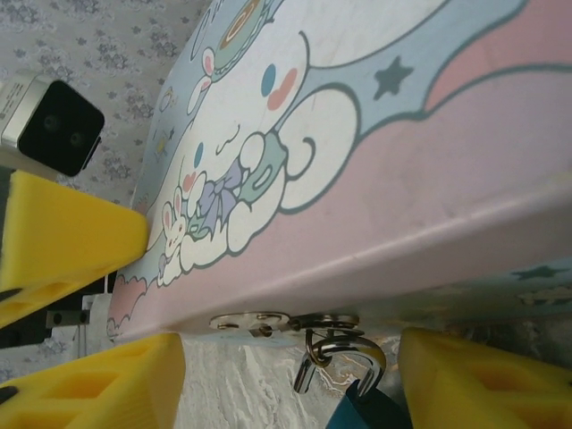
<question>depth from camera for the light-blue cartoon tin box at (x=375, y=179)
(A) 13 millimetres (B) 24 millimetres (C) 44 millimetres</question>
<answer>C</answer>
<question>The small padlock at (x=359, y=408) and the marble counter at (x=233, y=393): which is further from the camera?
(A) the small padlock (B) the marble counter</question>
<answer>B</answer>
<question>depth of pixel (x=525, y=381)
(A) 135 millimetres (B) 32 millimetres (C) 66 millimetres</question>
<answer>C</answer>
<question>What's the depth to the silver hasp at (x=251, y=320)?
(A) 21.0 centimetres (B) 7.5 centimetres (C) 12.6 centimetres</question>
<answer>B</answer>
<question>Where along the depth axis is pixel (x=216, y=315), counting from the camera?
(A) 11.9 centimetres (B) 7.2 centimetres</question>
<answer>B</answer>
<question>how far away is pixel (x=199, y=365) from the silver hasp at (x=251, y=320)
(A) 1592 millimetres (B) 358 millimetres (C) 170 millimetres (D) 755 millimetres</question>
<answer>C</answer>
